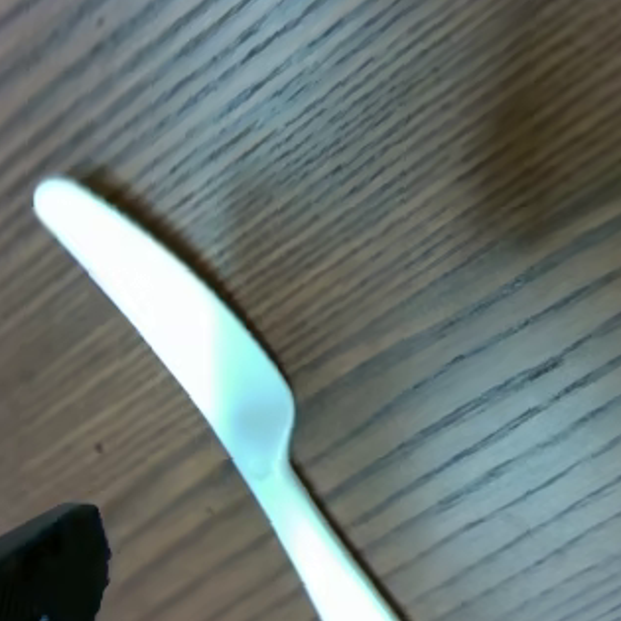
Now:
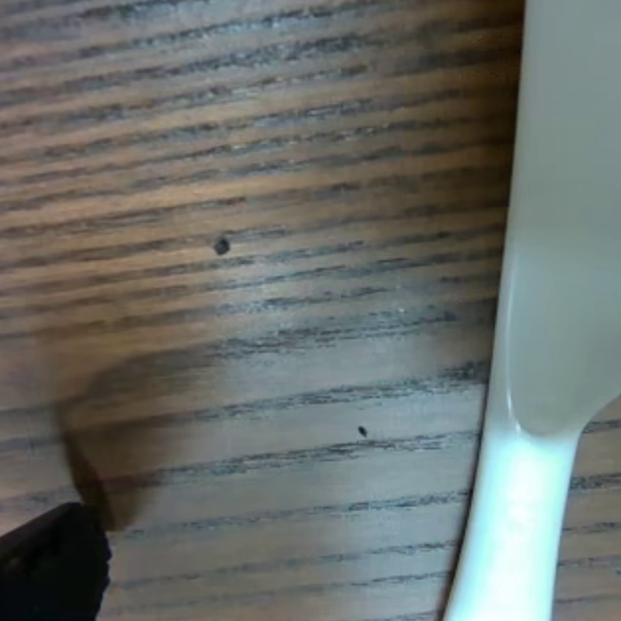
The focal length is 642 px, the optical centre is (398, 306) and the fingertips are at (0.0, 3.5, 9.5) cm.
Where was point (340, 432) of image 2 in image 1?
[198, 515]
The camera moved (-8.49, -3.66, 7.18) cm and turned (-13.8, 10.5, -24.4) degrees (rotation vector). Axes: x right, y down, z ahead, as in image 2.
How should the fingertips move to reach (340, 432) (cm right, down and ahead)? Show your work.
Match in image 1: (198, 515)
Lens distortion: small
Without the rotation = (198, 515) rotated by (13.8, -10.5, 24.4) degrees = (30, 238)
Shift in x = 30 - 340 = -310 px
Pixels from centre = 30 - 398 = -368 px
Depth = (focal length · move right - pixels from centre · move ahead) / shift = (642 · (-8.49) - (-368) · 7.18) / (-310) = (-5450.58 - (-2642.24)) / (-310) = -2808.34 / (-310) = 9.1 cm
Right of the camera = (x - centre x) · depth / focal length = (340 - 398) · 9.1 / 642 = -0.8 cm
Down from the camera = (y - centre y) · depth / focal length = (432 - 306) · 9.1 / 642 = 1.8 cm
From the fingertips = (right, down, depth) - fingertips = (-0.8, 1.8, 9.1) - (0.0, 3.5, 9.5) = (-0.8, -1.7, -0.4) cm
If I closed now, would that point be between the fingertips? maybe
